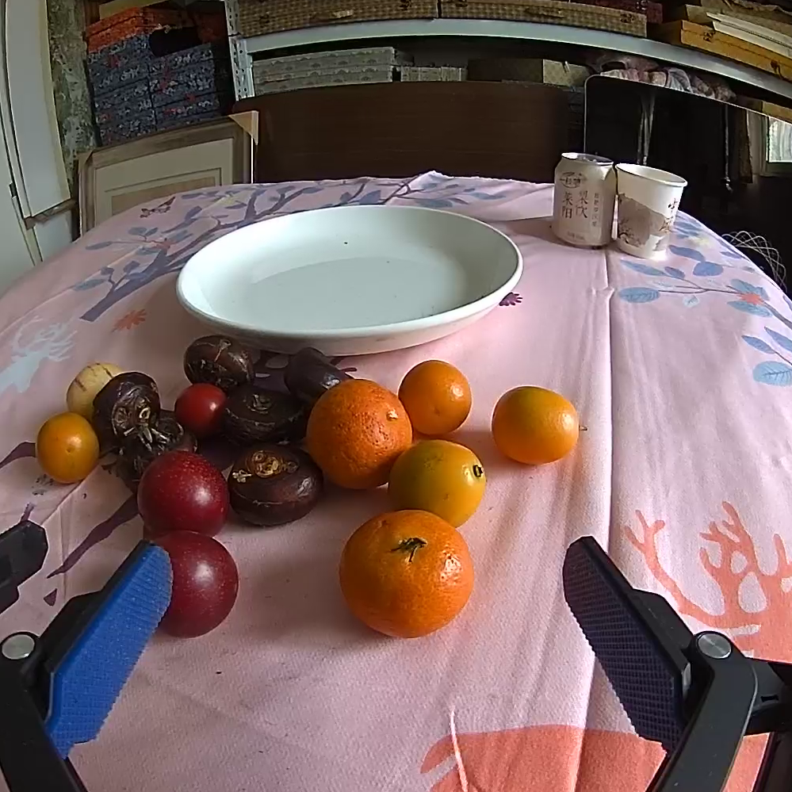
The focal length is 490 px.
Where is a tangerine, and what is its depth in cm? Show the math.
Position in the image: (434, 393)
Edge pixels: (421, 363), (453, 429)
Size in the image = sqrt((453 - 421)^2 + (429 - 363)^2) = 73 px
True size: about 3.5 cm
Distance = focal length * true size / size in the image = 490 * 3.5 / 73 = 23.5 cm
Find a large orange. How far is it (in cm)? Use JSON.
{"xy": [403, 565], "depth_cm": 14.4}
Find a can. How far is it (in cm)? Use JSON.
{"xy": [584, 200], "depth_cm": 40.8}
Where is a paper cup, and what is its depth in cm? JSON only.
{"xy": [650, 193], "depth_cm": 36.4}
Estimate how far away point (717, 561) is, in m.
0.158
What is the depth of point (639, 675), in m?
0.069
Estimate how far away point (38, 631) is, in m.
0.155
